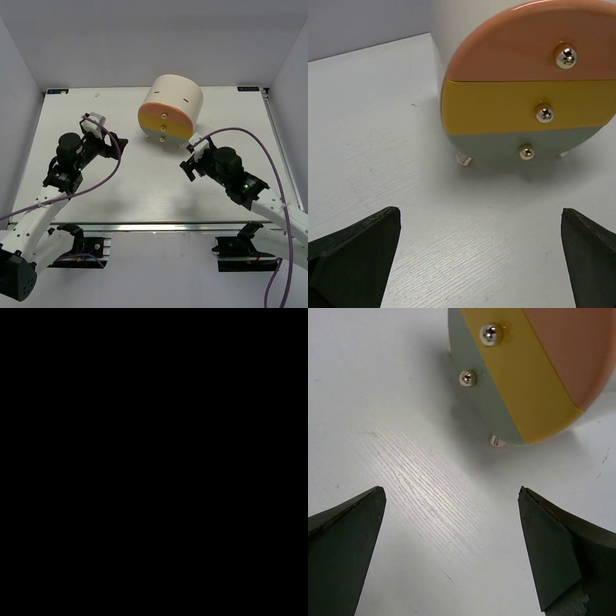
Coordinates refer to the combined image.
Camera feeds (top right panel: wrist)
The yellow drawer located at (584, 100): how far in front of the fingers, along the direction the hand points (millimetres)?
194 millimeters
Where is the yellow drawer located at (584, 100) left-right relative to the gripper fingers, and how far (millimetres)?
right 110 millimeters
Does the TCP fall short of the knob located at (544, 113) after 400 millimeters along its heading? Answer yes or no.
no
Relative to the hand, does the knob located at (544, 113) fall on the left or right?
right
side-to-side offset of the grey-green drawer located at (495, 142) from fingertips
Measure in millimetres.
right 11 millimeters
